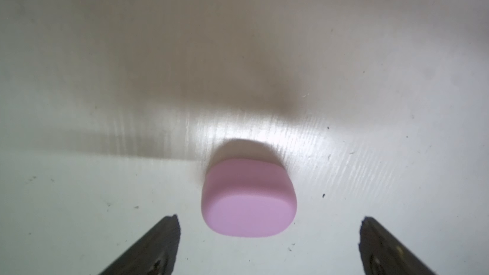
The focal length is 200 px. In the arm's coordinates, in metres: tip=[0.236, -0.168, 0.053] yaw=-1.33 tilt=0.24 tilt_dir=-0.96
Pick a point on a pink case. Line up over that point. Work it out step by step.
Pink case: at (248, 202)
Spot straight below the gripper: (262, 201)
Offset right in the picture: about -0.007 m
Offset up in the picture: about 0.000 m
Picture right, in the arm's axes = (cos(yaw), sin(yaw)) = (cos(-1.33), sin(-1.33)) = (0.238, -0.971)
Picture up, in the arm's axes = (-sin(yaw), cos(yaw)) = (0.971, 0.238)
Move = offset right * picture right + offset up * picture up = -0.007 * (0.238, -0.971) + 0.000 * (0.971, 0.238) = (-0.002, 0.007) m
Goal = tip + move = (0.236, -0.168) + (-0.002, 0.007) = (0.234, -0.161) m
Distance to move = sqrt((-0.002)^2 + 0.007^2) = 0.007 m
Lined up to begin with (within 0.02 m)? 0.007 < 0.02, so yes
